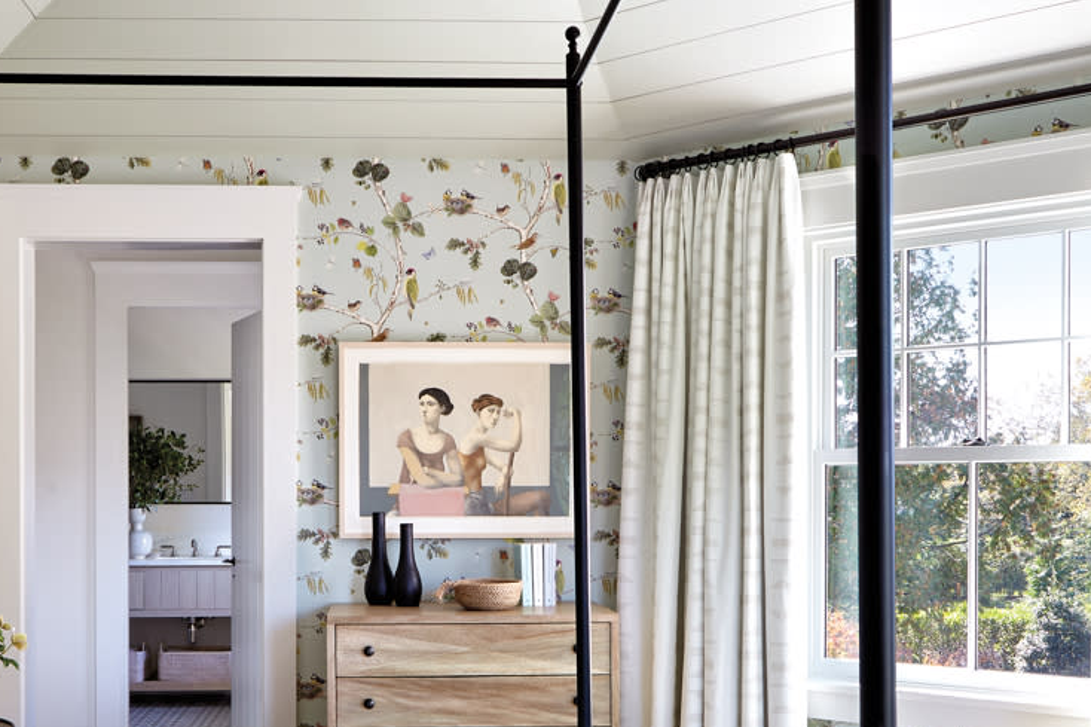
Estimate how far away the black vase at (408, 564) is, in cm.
414.8
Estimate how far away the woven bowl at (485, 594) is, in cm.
401.6
